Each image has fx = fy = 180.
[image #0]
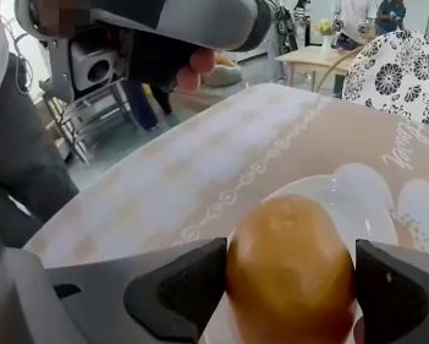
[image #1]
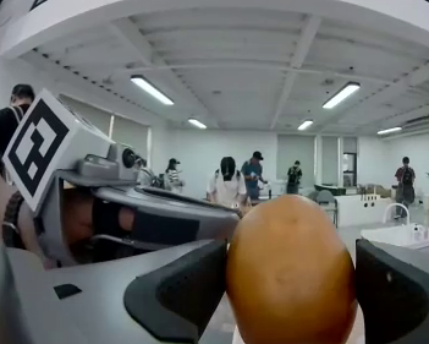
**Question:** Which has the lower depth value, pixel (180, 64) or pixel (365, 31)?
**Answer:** pixel (365, 31)

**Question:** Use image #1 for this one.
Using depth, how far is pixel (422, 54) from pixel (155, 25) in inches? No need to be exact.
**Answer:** 125

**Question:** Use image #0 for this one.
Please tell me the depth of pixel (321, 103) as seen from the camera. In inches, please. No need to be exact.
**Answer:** 10

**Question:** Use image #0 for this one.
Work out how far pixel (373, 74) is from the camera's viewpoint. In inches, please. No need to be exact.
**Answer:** 14

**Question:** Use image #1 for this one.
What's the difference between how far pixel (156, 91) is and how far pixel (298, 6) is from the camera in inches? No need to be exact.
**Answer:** 75

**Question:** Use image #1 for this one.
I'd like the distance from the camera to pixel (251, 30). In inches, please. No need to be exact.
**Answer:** 64

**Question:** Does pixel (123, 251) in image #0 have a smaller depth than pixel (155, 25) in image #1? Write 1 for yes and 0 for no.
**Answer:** 1

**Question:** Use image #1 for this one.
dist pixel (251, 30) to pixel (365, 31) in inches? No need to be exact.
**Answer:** 49

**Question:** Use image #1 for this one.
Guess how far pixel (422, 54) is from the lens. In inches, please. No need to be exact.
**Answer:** 39

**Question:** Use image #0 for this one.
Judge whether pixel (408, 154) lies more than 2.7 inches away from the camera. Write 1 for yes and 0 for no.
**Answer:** 1

